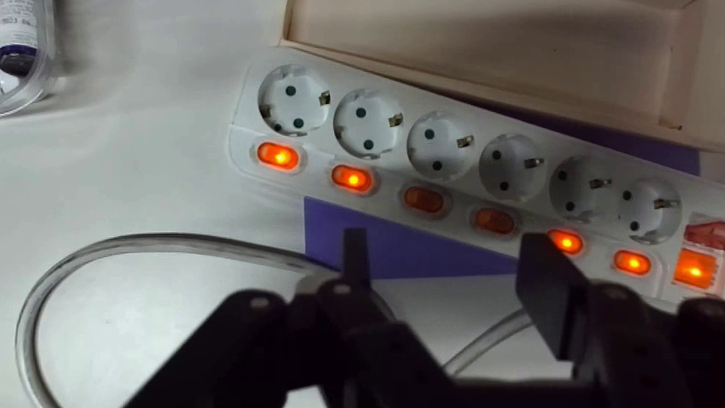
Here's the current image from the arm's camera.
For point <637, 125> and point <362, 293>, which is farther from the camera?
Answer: Point <637, 125>
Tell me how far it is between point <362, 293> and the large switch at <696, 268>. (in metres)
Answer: 0.275 m
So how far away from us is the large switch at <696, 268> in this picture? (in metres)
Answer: 0.319 m
